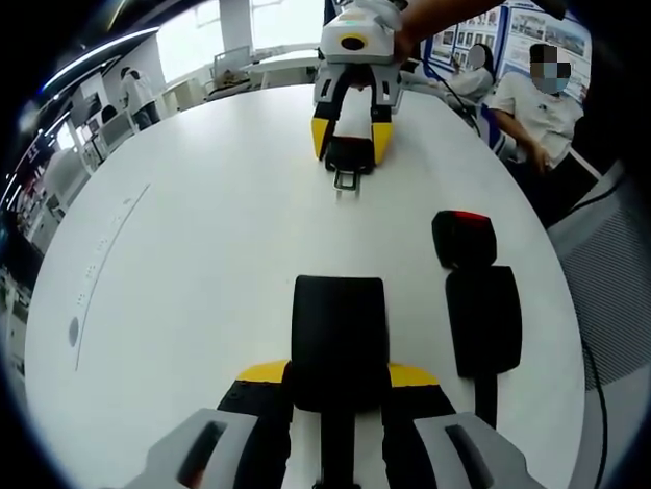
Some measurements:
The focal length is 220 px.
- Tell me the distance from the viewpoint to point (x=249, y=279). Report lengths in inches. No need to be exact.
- around 6 inches
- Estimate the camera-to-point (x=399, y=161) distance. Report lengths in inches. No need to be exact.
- around 10 inches
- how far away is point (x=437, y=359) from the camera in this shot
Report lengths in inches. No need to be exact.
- around 5 inches
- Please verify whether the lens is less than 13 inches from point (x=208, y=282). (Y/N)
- Y
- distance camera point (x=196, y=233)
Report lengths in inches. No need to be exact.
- around 7 inches
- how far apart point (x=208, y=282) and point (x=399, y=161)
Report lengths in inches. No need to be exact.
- around 10 inches
